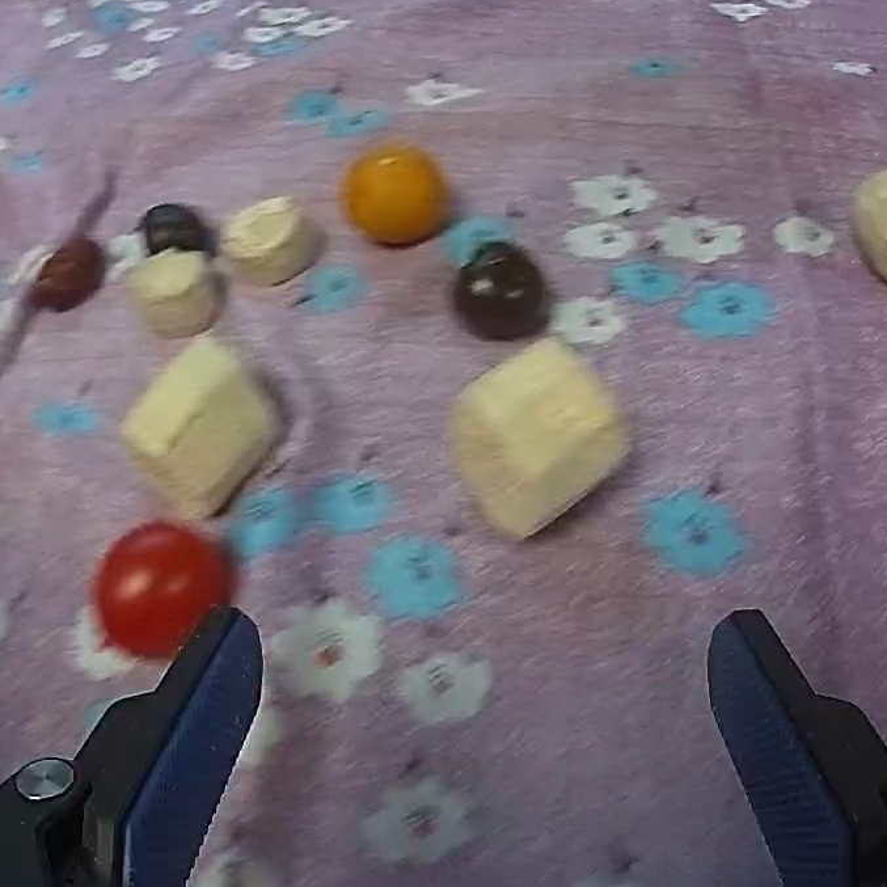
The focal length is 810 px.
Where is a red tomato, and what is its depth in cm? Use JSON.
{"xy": [157, 578], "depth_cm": 15.8}
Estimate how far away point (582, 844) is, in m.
0.14
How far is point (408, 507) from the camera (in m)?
0.19
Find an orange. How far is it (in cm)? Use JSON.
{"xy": [398, 199], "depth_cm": 23.3}
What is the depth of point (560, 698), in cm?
15.8
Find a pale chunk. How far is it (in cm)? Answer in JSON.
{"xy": [536, 430], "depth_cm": 16.6}
